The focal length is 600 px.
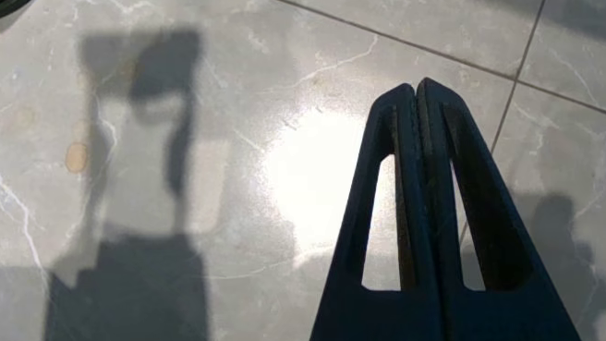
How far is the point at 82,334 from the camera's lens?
68.1 cm

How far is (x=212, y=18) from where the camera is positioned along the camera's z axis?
0.67 meters

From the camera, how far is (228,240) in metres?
0.66

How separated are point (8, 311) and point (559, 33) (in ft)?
2.20

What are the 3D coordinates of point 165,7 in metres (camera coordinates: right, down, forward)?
(-0.153, -0.184, 0.676)

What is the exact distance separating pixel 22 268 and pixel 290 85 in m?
0.36

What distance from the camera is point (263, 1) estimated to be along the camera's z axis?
65.7cm

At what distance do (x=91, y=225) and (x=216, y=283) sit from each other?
0.503 ft

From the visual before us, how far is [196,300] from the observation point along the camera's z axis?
0.66 m

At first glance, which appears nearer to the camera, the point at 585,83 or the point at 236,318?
the point at 585,83

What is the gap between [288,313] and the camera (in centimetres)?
64.1

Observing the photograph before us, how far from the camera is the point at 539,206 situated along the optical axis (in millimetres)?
596

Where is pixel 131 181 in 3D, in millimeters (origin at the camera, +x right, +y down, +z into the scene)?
(-185, 10, 677)

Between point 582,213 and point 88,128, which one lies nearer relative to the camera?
point 582,213

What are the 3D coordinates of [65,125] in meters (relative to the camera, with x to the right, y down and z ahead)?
(-0.263, -0.052, 0.692)

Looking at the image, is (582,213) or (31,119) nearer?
(582,213)

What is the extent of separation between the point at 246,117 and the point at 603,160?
383 millimetres

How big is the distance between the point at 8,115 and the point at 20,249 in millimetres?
151

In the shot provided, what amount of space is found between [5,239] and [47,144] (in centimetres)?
11.4

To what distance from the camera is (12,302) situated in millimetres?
696

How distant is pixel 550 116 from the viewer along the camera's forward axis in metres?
0.60
